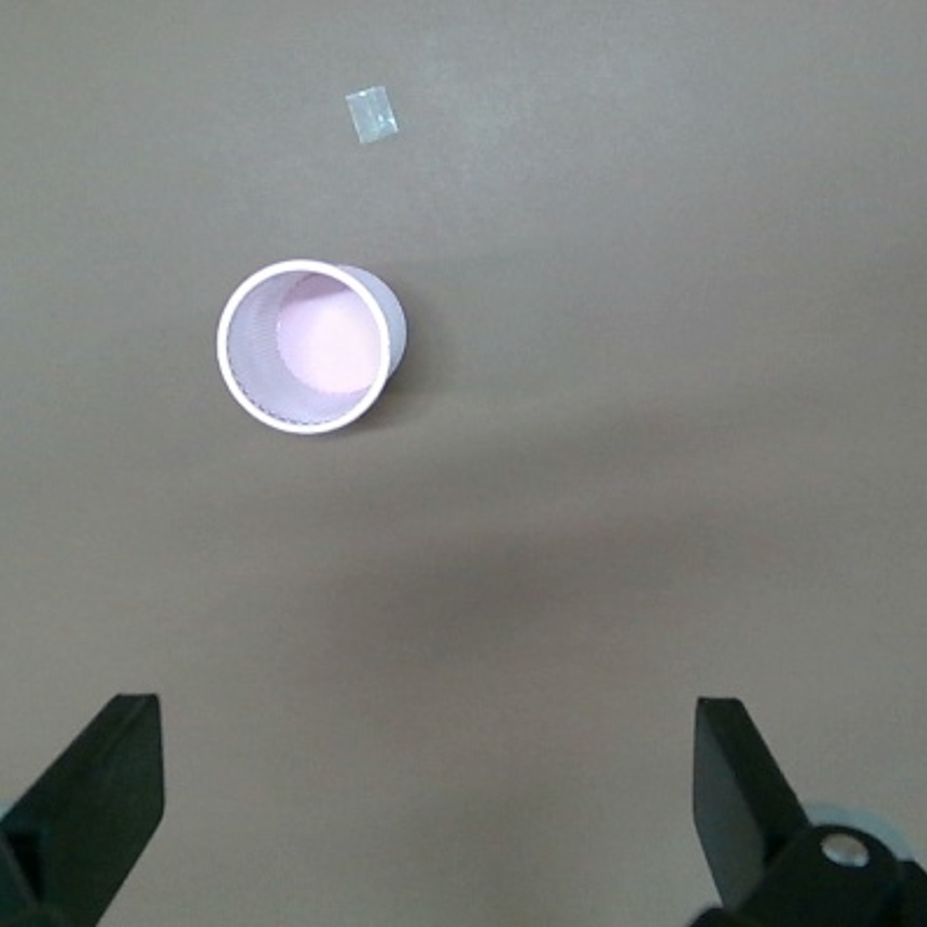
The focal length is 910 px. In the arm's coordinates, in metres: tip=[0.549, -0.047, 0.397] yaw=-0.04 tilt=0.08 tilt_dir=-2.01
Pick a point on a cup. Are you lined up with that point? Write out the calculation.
Cup: at (311, 332)
Where the gripper would land: (491, 373)
Gap right in the image ≈ -0.109 m
Gap up in the image ≈ 0.028 m
Image right, in the arm's axes = (cos(yaw), sin(yaw)) = (cos(-0.04), sin(-0.04)) = (0.999, -0.040)
Image up, in the arm's axes = (-sin(yaw), cos(yaw)) = (0.040, 0.999)
Move = gap right × image right + gap up × image up = -0.109 × (0.999, -0.040) + 0.028 × (0.040, 0.999) = (-0.108, 0.032) m
New position = tip + move = (0.549, -0.047) + (-0.108, 0.032) = (0.441, -0.015) m
Distance to move = √((-0.108)² + 0.032²) = 0.113 m
Lined up (within 0.02 m)? 0.113 ≥ 0.02, so no
